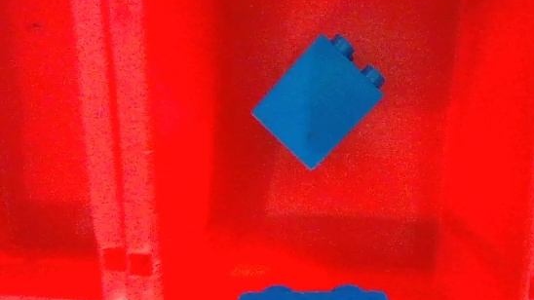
I'm wondering whether the brick is less wide than 70mm. Yes.
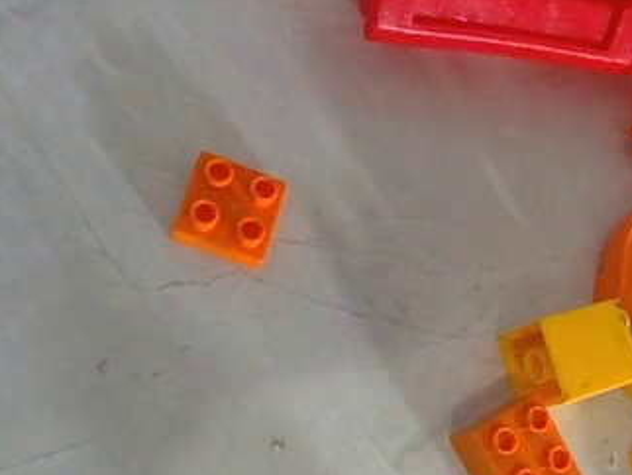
I'm wondering whether the lone orange brick is less wide than 10mm. No.
